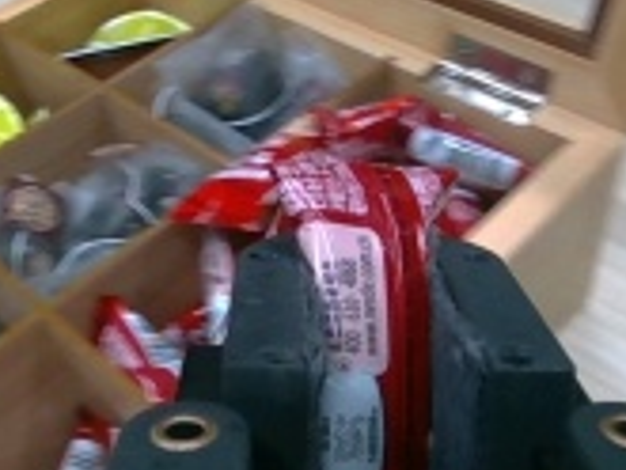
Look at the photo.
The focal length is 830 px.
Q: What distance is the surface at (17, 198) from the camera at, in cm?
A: Approx. 24.5 cm.
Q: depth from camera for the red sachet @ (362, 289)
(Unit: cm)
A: Approx. 8.5 cm.
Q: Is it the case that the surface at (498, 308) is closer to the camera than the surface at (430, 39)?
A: Yes.
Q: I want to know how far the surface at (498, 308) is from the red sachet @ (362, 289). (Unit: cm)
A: Approx. 1.4 cm.
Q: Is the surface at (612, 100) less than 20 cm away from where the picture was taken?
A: No.
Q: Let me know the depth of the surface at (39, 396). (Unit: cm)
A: Approx. 21.9 cm.
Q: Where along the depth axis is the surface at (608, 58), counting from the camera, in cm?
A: Approx. 23.7 cm.
